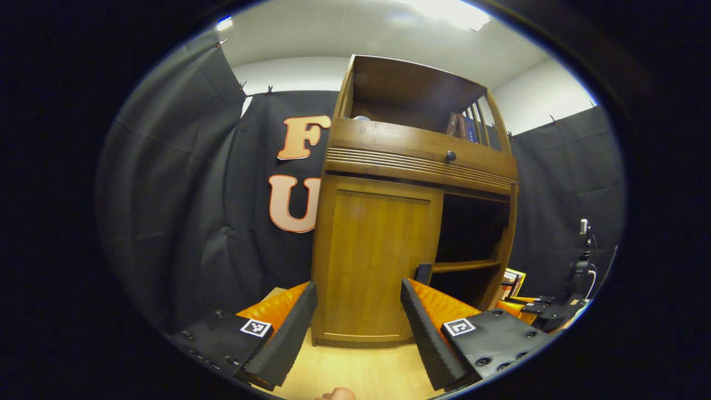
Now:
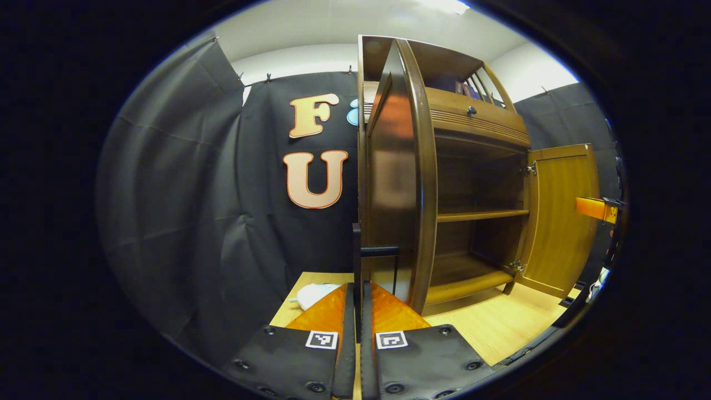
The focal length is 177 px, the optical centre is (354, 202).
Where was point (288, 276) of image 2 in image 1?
[263, 288]
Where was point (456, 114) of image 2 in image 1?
[432, 160]
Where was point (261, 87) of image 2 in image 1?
[261, 100]
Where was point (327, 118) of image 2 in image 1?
[316, 142]
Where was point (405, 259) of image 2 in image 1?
moved
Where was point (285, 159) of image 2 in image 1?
[271, 179]
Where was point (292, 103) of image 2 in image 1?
[286, 122]
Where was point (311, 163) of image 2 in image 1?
[294, 188]
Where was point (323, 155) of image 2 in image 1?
[306, 182]
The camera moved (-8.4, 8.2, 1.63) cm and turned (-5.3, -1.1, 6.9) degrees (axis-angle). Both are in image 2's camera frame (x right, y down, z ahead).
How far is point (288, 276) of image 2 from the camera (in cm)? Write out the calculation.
In image 1: (263, 288)
Lens distortion: too large to triangulate
Depth by eye ≈ 88.5 cm
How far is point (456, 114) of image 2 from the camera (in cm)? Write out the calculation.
In image 1: (432, 160)
Lens distortion: too large to triangulate
Depth by eye ≈ 32.4 cm
